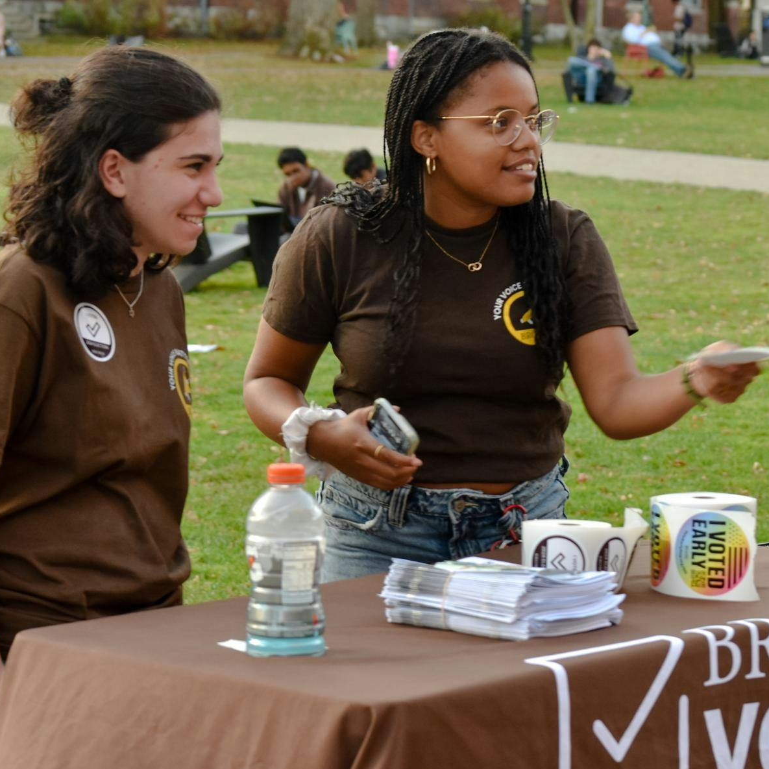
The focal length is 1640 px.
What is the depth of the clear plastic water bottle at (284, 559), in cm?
241.0
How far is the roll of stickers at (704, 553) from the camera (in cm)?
283.2
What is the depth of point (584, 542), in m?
2.787
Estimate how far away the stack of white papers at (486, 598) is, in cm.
259.2
